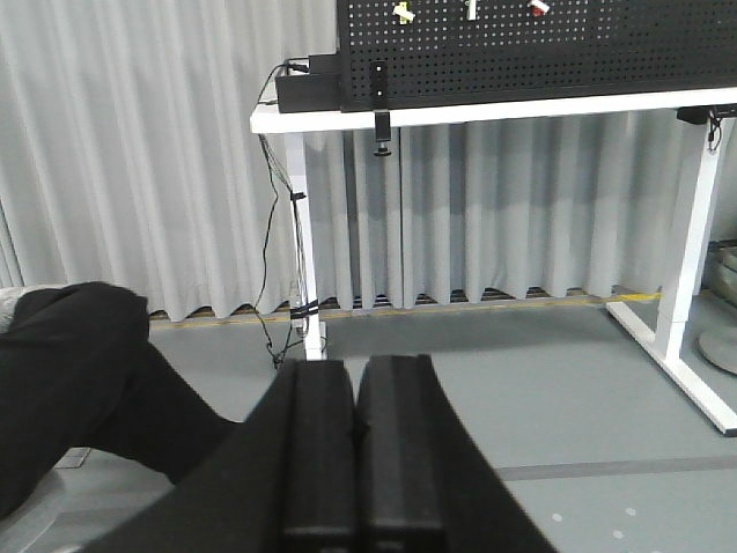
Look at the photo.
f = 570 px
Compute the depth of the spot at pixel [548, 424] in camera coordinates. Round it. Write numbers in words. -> One hundred fifty-two centimetres
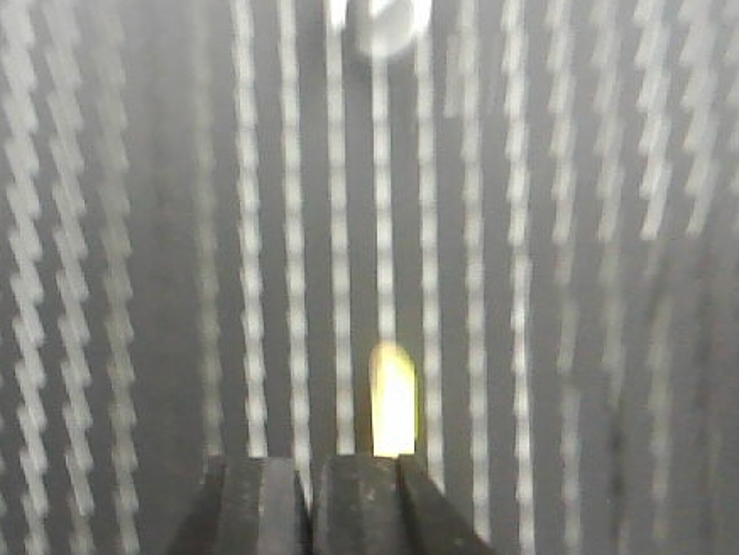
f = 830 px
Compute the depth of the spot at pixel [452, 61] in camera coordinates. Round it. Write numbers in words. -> Thirty centimetres
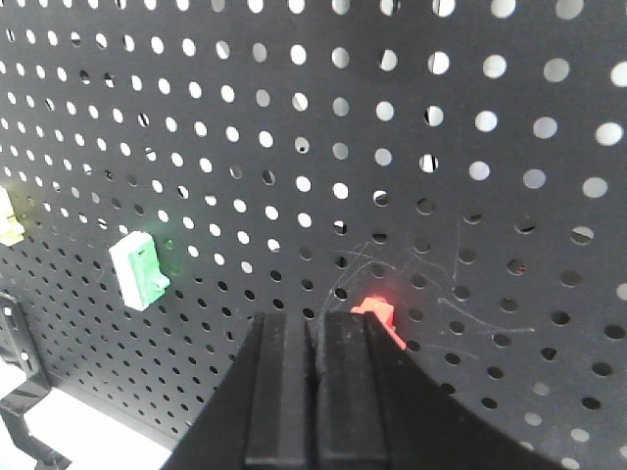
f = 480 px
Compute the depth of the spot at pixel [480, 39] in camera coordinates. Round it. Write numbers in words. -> Fourteen centimetres
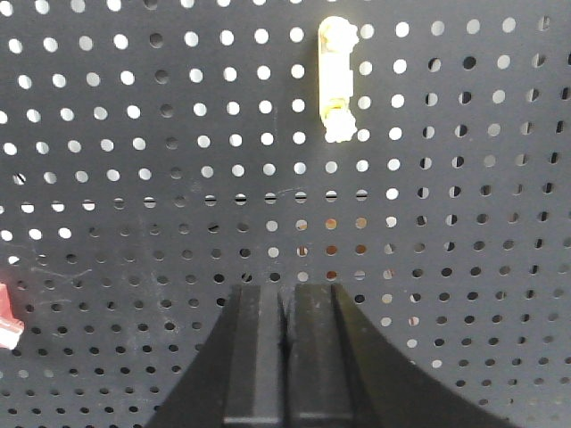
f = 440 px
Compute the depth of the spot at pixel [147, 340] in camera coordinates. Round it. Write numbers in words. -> Twenty-seven centimetres
